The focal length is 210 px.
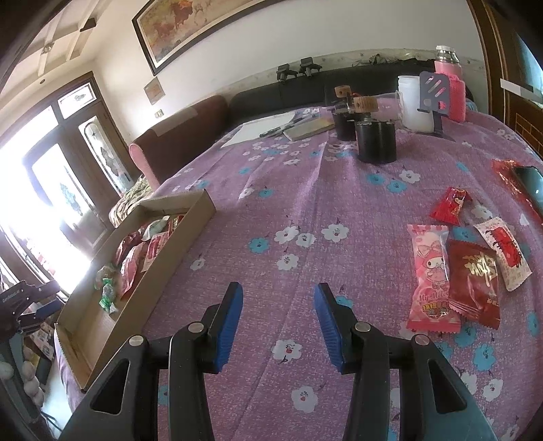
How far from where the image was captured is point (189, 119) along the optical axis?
132.8cm

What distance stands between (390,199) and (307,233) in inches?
3.90

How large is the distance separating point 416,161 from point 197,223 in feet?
1.008

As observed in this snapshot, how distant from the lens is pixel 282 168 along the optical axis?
0.313 m

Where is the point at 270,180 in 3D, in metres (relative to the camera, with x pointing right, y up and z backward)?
(-0.009, 0.077, -0.299)

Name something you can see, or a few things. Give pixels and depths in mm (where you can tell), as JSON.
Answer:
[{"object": "cloth", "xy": [305, 190], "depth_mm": 250}, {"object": "dark red packet", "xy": [475, 282]}, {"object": "pink packet", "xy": [429, 271], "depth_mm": 114}]

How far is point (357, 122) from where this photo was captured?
23.7 centimetres

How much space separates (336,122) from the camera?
13.01 inches

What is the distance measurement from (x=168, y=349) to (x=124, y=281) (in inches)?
8.71

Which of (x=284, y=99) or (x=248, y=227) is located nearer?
(x=248, y=227)

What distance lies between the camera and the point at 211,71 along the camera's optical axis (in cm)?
146.2

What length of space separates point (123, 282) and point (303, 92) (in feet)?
4.955

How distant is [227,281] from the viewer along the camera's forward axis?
0.193 meters

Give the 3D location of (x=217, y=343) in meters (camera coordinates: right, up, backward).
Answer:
(-0.022, -0.041, -0.068)

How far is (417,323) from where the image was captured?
0.101 meters

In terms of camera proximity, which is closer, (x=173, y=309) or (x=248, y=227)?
(x=173, y=309)

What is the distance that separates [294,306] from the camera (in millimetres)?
153

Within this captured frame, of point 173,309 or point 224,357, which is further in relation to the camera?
point 173,309
